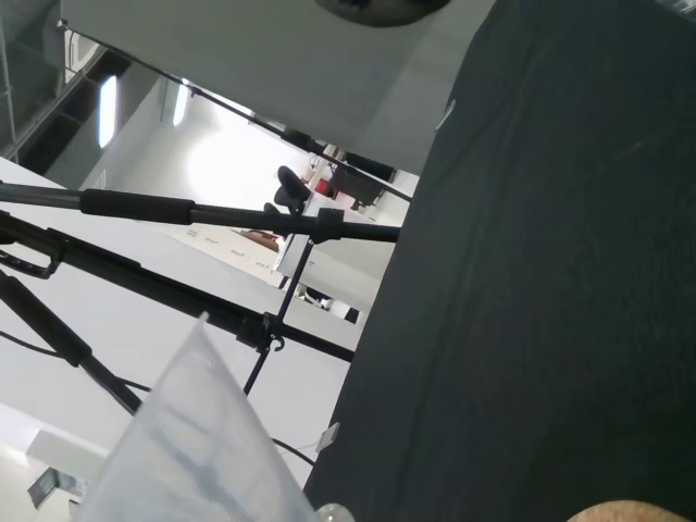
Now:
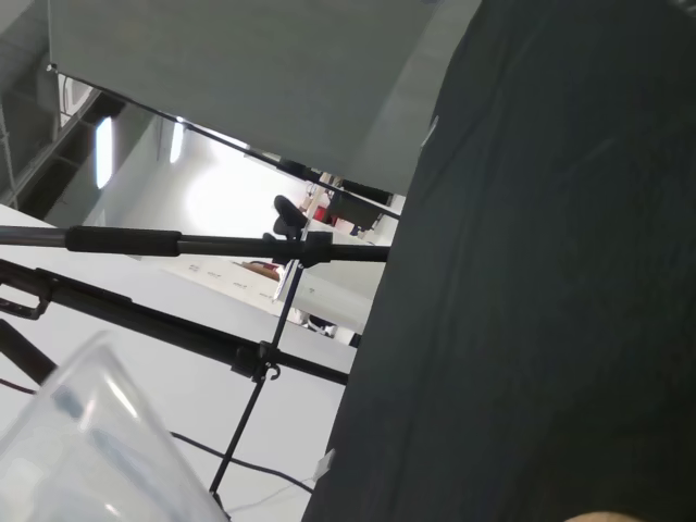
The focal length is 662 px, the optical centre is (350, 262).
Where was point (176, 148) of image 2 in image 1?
[180, 111]
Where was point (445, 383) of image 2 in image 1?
[458, 367]
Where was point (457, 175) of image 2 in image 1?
[475, 163]
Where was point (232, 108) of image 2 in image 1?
[242, 75]
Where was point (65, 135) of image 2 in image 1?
[69, 91]
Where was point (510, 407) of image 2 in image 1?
[526, 395]
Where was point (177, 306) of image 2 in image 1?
[177, 271]
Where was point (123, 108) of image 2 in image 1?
[129, 67]
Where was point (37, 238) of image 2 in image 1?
[50, 199]
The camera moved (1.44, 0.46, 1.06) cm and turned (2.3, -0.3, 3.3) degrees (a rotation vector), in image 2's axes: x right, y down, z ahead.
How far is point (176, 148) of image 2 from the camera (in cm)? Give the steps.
Match in image 1: (180, 111)
Lens distortion: small
Corrected for the turn = (180, 111) rotated by (-2.3, 0.3, -3.3) degrees = (177, 149)
Shift in x = 177 - 176 = 1 px, too small to triangulate
Depth by eye: about 642.2 cm
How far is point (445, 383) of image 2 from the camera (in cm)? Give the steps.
Match in image 1: (458, 367)
Lens distortion: small
Corrected for the turn = (458, 367) rotated by (-2.3, 0.3, -3.3) degrees = (469, 388)
Shift in x = 469 - 445 = 24 px
Pixels from centre = 469 - 350 = 119 px
Depth = (focal length * move right - pixels from centre * move ahead) / shift = (662 * 1.44 - 119 * 1.06) / 24 = (953.28 - 126.14) / 24 = 827.14 / 24 = 34.5 cm
